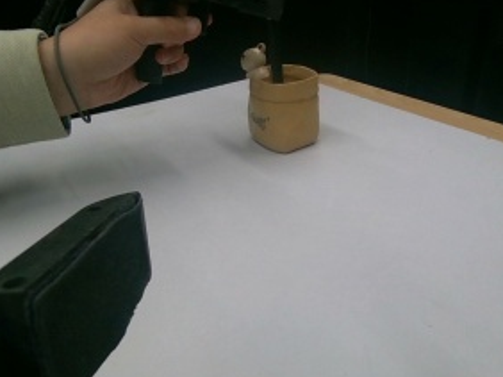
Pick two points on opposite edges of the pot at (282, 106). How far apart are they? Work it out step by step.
Physical size ≈ 7.4 cm
Edges: (248, 99), (318, 99)
Apparent size = 318 - 248 = 70 px
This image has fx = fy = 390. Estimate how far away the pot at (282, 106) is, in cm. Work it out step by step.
Distance = focal length · physical size / apparent size = 390 · 7.4 / 70 = 41.2 cm
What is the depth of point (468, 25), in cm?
138.4
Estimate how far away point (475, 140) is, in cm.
44.1
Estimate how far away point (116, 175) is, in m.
0.385
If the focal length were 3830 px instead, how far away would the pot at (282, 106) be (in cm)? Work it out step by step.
Distance = focal length · physical size / apparent size = 3830 · 7.4 / 70 = 404.9 cm
